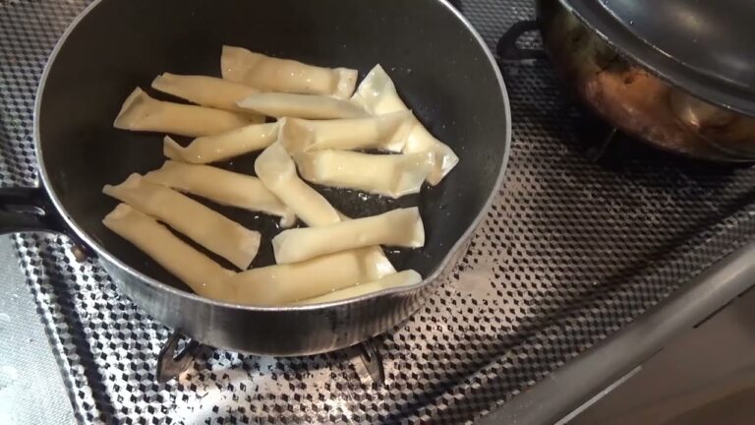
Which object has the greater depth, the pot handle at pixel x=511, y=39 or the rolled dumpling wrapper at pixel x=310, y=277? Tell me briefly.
The pot handle is the farther one.
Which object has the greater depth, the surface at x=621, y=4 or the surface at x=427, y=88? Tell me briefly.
The surface at x=427, y=88 is the farther one.
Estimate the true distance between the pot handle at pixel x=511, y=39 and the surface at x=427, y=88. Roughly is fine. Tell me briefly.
roughly 0.06 metres
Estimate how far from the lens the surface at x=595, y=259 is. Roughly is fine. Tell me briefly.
I'd estimate 0.57 metres.
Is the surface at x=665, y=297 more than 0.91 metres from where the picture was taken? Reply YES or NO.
NO.
